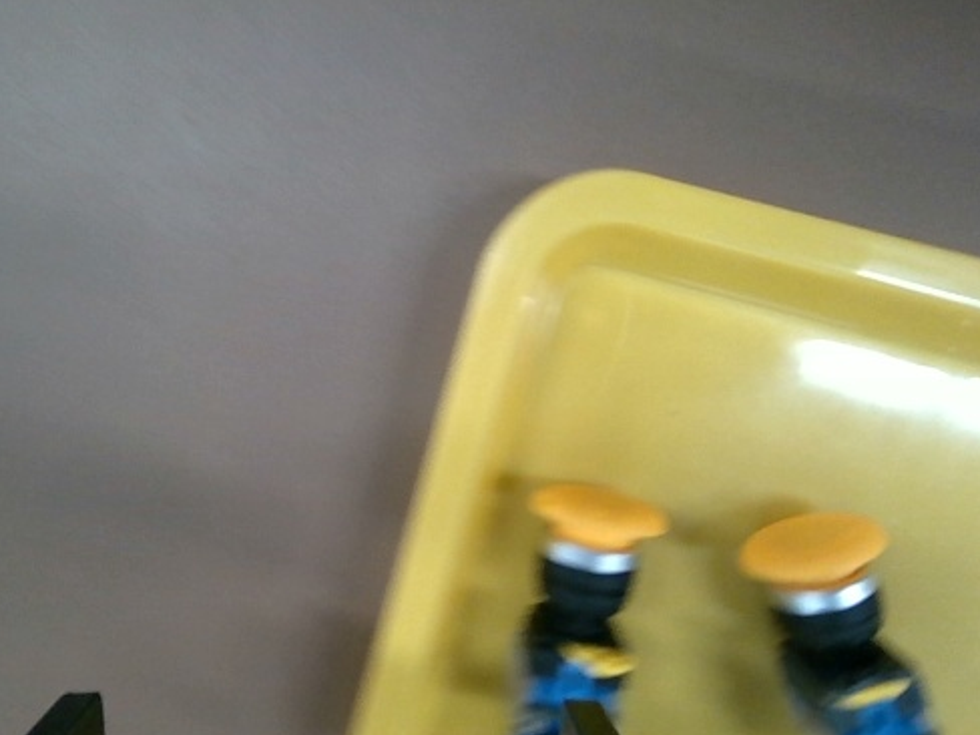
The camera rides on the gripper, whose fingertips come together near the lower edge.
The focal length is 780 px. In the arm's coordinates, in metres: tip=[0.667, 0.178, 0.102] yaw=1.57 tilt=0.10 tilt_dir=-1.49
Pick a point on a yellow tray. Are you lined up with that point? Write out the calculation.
Yellow tray: at (744, 364)
Going straight down, the gripper lands at: (384, 573)
Error right in the picture ≈ 0.113 m
Error up in the picture ≈ 0.070 m
Picture right, in the arm's axes = (cos(yaw), sin(yaw)) = (cos(1.57), sin(1.57)) = (0.001, 1.000)
Picture up, in the arm's axes = (-sin(yaw), cos(yaw)) = (-1.000, 0.001)
Move = error right × picture right + error up × picture up = 0.113 × (0.001, 1.000) + 0.070 × (-1.000, 0.001) = (-0.070, 0.113) m
Target = tip + move = (0.667, 0.178) + (-0.070, 0.113) = (0.597, 0.291) m
Length of the move = √((-0.070)² + 0.113²) = 0.133 m
Lined up (within 0.02 m)? 0.133 ≥ 0.02, so no
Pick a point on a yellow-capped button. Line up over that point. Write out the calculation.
Yellow-capped button: at (589, 515)
Going straight down, the gripper lands at: (384, 573)
Error right in the picture ≈ 0.062 m
Error up in the picture ≈ 0.028 m
Picture right, in the arm's axes = (cos(yaw), sin(yaw)) = (cos(1.57), sin(1.57)) = (0.001, 1.000)
Picture up, in the arm's axes = (-sin(yaw), cos(yaw)) = (-1.000, 0.001)
Move = error right × picture right + error up × picture up = 0.062 × (0.001, 1.000) + 0.028 × (-1.000, 0.001) = (-0.028, 0.062) m
Target = tip + move = (0.667, 0.178) + (-0.028, 0.062) = (0.639, 0.240) m
Length of the move = √((-0.028)² + 0.062²) = 0.068 m
Lined up before the move (within 0.02 m)? 0.068 ≥ 0.02, so no
